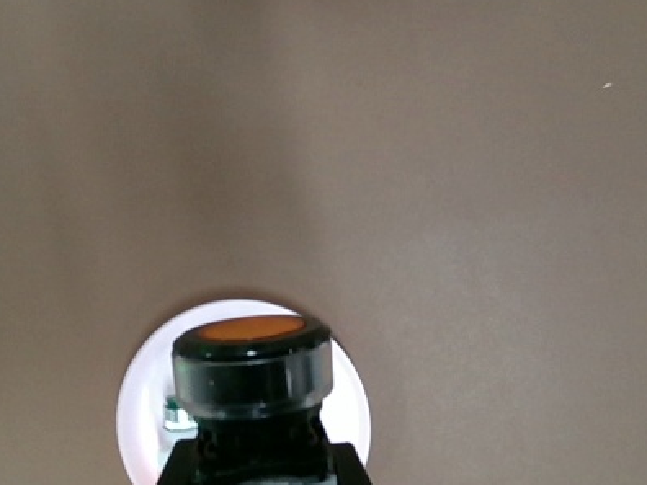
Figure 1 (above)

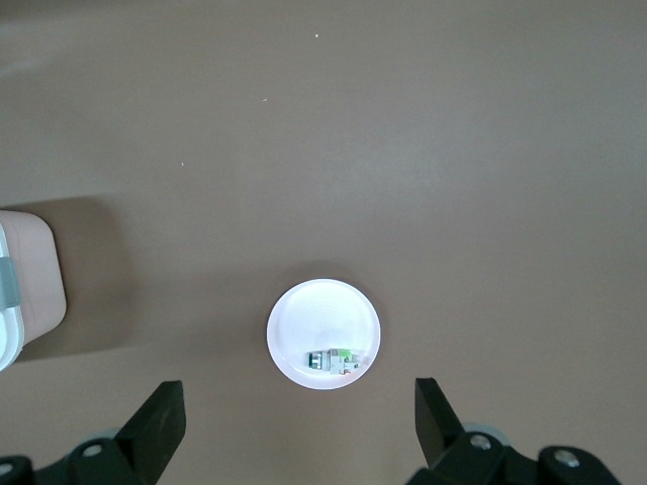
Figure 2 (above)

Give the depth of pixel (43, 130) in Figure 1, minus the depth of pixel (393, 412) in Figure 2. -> -19.2 centimetres
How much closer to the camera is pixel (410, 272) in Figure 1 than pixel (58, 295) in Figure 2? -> 15.5 centimetres
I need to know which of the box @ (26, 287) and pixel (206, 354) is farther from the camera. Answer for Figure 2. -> pixel (206, 354)
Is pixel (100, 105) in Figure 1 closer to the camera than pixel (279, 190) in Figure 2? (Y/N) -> Y
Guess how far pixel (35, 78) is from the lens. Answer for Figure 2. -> 61.9 centimetres
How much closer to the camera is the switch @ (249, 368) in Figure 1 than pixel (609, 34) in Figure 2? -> 48.2 centimetres
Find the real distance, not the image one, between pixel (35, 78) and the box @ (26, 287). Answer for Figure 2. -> 34.0 centimetres
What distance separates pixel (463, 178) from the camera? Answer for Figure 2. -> 63.1 centimetres
